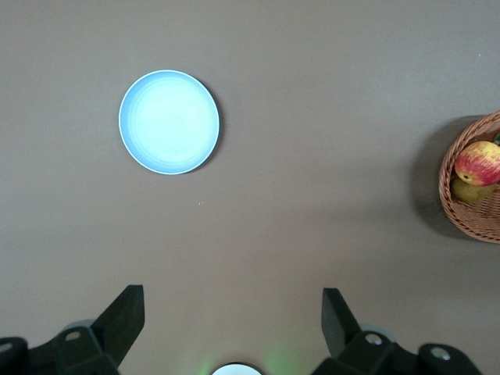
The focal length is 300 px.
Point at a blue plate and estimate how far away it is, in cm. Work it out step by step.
Location: (169, 121)
Edges: (169, 69), (169, 174)
Span in the image = 174 - 69 = 105 px
Actual span ~ 19.9 cm
Distance = focal length * actual span / span in the image = 300 * 19.9 / 105 = 56.9 cm
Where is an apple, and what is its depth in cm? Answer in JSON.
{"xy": [477, 162], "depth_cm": 48.5}
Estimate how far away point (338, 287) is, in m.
0.654
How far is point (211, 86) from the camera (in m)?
0.590
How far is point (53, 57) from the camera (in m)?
0.597
